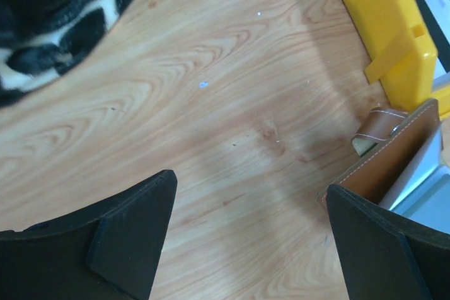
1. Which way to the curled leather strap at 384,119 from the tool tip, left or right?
Right.
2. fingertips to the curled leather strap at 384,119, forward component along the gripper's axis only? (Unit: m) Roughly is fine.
~0.04 m.
